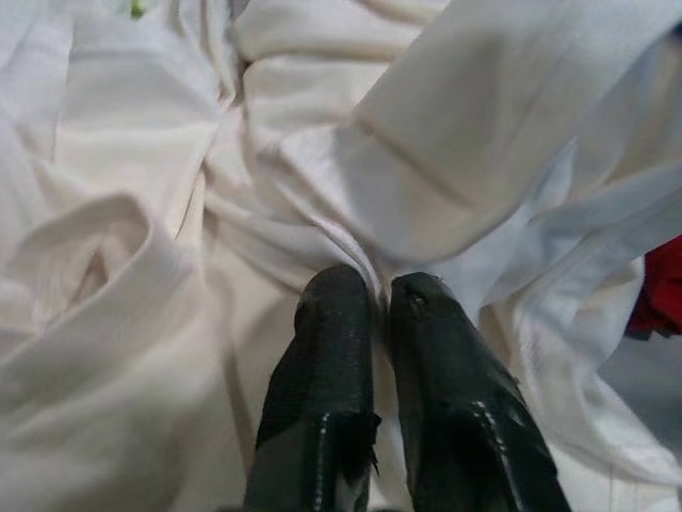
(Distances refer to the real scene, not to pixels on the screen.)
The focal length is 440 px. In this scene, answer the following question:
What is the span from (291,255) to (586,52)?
0.07 m

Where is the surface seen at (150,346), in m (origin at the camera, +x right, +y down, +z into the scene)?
(-0.042, 0.020, 0.094)

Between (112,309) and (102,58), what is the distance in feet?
0.33

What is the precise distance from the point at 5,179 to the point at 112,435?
0.225ft

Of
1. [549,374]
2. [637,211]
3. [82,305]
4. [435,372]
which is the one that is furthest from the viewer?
[549,374]

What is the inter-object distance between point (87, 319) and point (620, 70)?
10.9cm

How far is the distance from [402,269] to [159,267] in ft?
0.18

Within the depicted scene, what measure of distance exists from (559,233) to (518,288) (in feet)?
0.07

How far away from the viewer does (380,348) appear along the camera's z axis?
0.09 meters

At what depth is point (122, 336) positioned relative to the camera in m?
0.09

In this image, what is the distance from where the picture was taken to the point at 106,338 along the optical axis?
3.46 inches

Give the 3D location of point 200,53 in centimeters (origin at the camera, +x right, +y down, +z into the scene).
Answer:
(-6.5, -9.2, 19.5)

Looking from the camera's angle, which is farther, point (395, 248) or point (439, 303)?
point (395, 248)

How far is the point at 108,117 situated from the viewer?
0.464ft

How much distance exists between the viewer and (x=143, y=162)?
13.7cm

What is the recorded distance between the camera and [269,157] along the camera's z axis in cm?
12.3

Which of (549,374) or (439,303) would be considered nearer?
(439,303)

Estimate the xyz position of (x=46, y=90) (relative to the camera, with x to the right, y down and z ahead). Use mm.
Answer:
(-96, -54, 139)

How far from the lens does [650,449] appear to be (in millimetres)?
144

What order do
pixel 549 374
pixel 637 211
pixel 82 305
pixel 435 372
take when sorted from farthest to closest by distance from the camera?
pixel 549 374 → pixel 637 211 → pixel 82 305 → pixel 435 372

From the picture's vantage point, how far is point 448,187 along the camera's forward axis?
9.9cm

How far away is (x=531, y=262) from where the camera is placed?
0.12 metres

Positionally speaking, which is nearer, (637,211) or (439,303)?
(439,303)
